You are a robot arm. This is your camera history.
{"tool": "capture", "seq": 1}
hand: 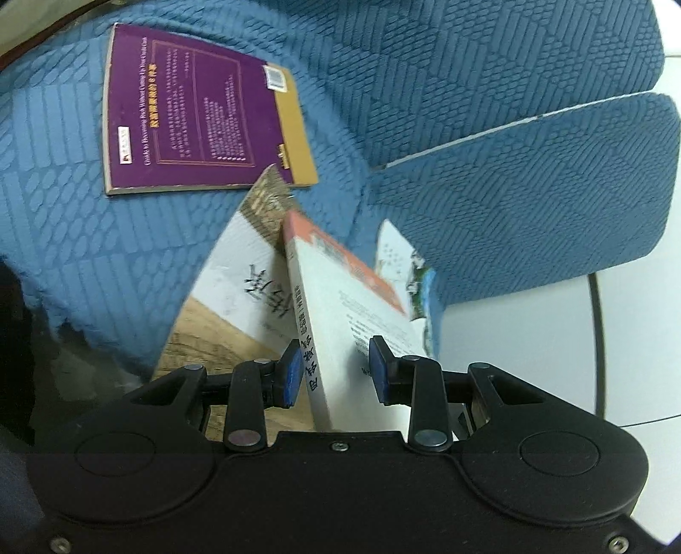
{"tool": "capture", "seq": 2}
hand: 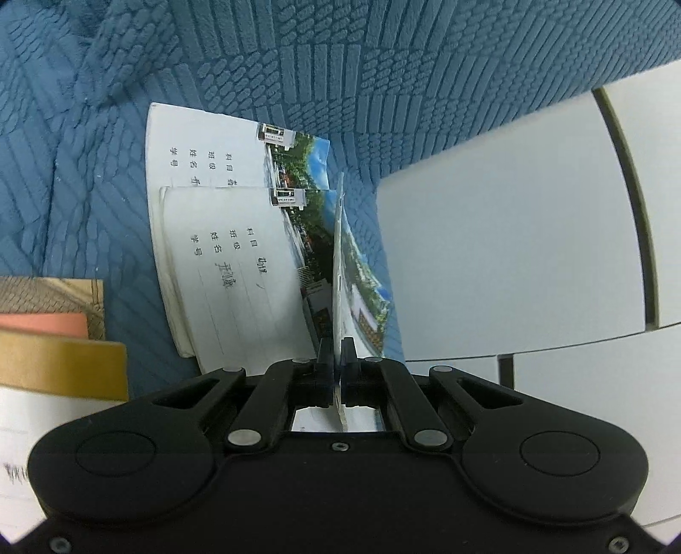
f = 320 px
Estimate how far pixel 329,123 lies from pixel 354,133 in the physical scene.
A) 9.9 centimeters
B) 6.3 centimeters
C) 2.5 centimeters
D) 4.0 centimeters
D) 4.0 centimeters
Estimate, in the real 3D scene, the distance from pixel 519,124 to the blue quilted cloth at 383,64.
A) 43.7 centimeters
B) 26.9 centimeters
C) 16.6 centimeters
B) 26.9 centimeters
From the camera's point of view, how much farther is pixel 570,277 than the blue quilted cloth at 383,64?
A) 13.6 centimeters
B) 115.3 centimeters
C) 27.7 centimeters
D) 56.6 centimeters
A) 13.6 centimeters
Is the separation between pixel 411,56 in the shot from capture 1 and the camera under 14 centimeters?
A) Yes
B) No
B) No
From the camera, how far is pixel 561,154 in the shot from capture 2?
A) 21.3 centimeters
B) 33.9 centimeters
B) 33.9 centimeters
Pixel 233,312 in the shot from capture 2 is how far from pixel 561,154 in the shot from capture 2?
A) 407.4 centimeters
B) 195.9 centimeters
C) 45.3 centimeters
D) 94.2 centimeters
C) 45.3 centimeters
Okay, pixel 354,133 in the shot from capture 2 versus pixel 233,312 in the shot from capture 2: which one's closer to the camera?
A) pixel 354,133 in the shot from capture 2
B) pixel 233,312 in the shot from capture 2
B) pixel 233,312 in the shot from capture 2
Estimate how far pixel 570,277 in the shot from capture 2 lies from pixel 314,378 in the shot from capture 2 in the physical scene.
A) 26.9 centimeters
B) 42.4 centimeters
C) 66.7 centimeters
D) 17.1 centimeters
B) 42.4 centimeters
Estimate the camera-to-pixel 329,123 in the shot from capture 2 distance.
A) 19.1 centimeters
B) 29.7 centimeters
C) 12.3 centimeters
B) 29.7 centimeters
